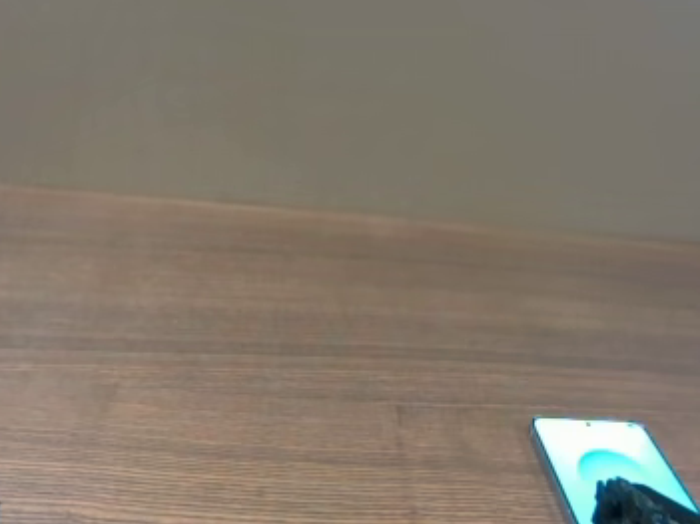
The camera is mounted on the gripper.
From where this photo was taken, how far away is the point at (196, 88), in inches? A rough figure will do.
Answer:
23 in
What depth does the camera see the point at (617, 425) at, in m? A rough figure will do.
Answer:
0.39 m
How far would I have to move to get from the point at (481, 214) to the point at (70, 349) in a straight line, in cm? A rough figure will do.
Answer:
42 cm
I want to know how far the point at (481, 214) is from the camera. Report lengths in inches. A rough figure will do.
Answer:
26 in
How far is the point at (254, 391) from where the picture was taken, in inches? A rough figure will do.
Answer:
15 in
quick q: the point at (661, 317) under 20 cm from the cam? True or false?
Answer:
False
